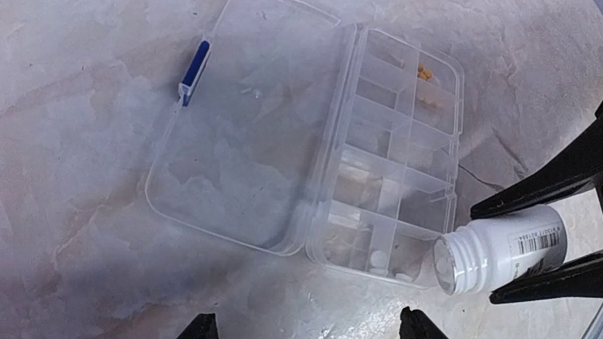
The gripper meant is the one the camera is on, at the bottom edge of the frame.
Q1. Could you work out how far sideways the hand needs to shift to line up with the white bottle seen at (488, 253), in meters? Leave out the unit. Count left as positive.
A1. -0.069

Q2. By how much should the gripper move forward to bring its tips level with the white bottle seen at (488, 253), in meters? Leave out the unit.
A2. 0.029

